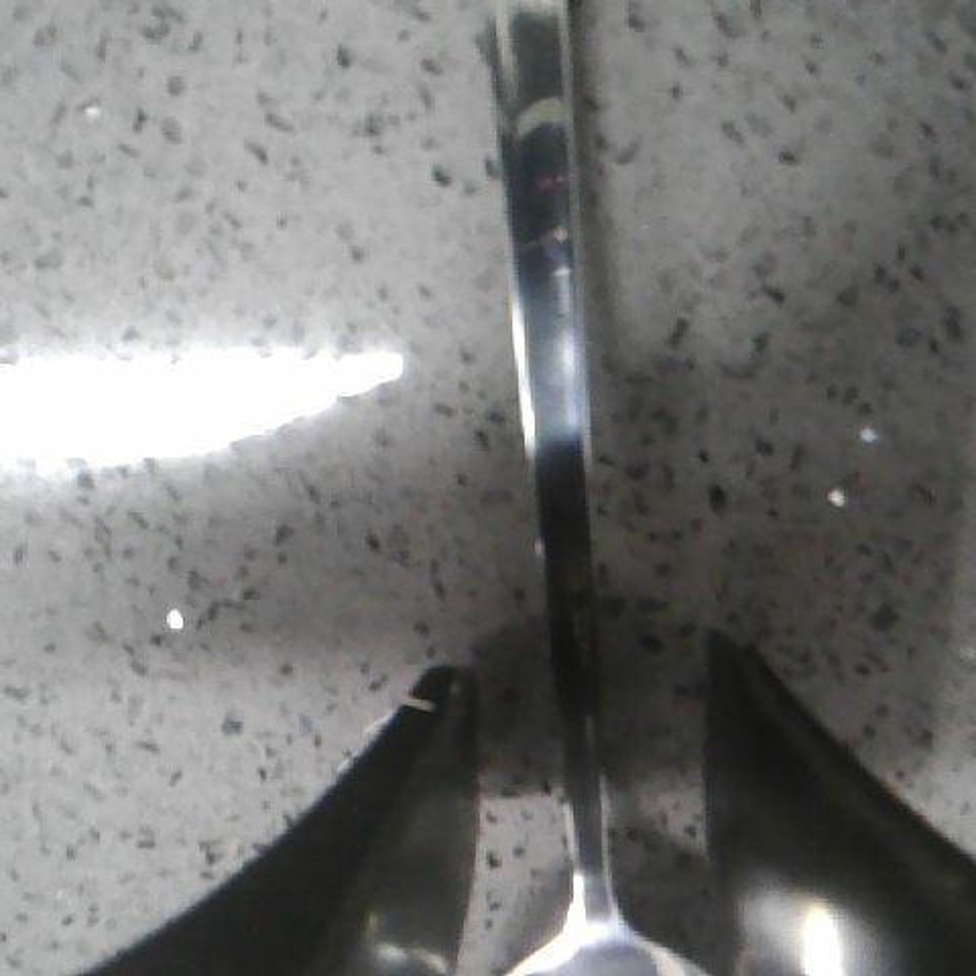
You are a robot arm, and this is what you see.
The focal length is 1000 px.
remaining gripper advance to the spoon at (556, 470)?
1.2 cm
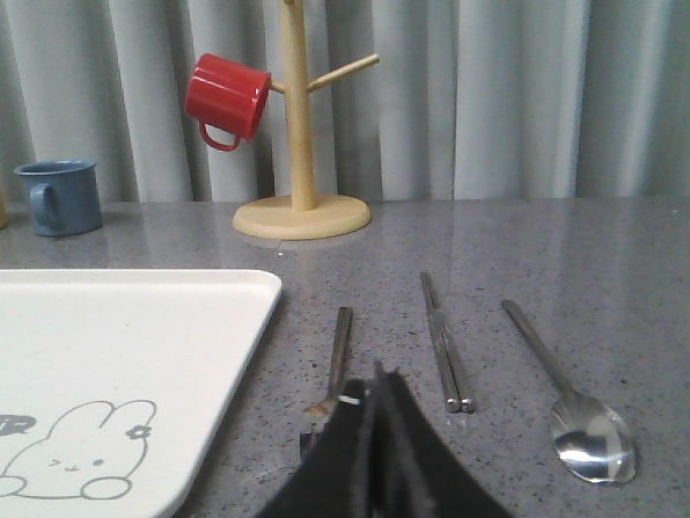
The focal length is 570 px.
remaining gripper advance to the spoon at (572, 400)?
15.0 cm
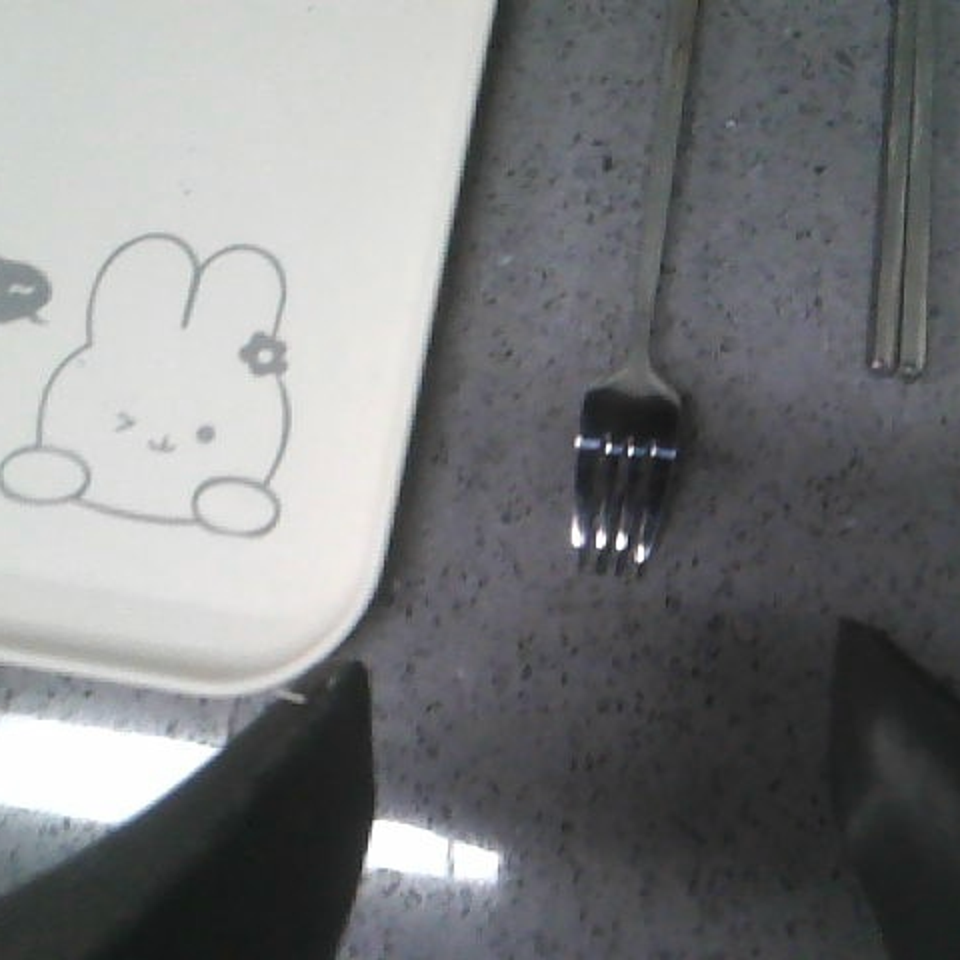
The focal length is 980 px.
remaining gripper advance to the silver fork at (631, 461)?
12.5 cm
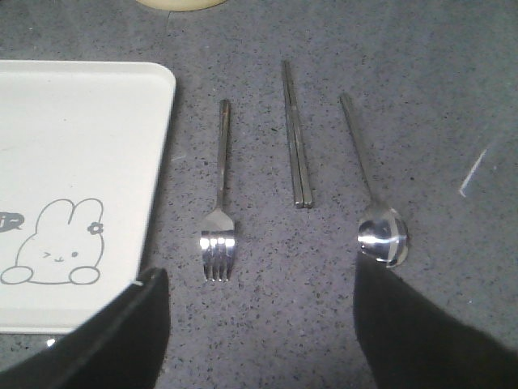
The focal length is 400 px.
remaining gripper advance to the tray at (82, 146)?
24.0 cm
